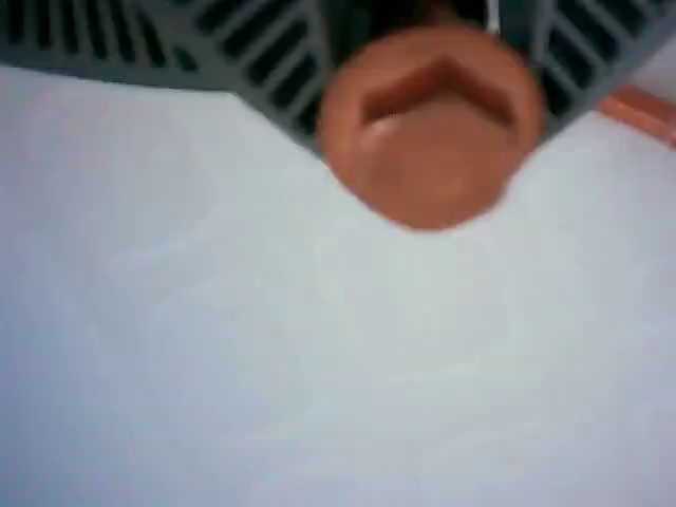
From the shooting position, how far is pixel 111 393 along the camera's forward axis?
0.206m

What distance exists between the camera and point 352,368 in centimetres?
24.1

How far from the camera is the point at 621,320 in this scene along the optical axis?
298 mm

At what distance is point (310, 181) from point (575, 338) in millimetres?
183

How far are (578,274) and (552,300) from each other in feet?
0.086

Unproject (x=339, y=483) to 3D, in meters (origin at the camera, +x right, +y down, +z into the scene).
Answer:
(0.006, 0.108, 0.221)

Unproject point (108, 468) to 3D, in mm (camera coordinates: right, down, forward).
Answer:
(-89, 90, 197)

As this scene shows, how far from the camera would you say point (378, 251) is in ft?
0.879

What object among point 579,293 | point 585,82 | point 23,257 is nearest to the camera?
point 585,82

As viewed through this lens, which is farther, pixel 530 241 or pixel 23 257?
pixel 530 241

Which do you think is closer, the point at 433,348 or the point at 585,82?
the point at 585,82

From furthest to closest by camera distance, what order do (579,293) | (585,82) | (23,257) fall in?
1. (579,293)
2. (23,257)
3. (585,82)

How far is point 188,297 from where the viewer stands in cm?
22.9

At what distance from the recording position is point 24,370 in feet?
0.655

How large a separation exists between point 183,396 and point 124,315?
45 mm

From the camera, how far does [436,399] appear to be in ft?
0.815

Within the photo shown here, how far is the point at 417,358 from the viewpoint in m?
0.253

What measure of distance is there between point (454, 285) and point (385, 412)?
3.26 inches

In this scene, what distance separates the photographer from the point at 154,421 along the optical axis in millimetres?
208

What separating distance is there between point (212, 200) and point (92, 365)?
9.6cm

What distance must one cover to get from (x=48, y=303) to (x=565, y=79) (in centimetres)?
21.5

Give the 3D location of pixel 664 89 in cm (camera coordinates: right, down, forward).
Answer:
(18.7, -8.7, 26.5)
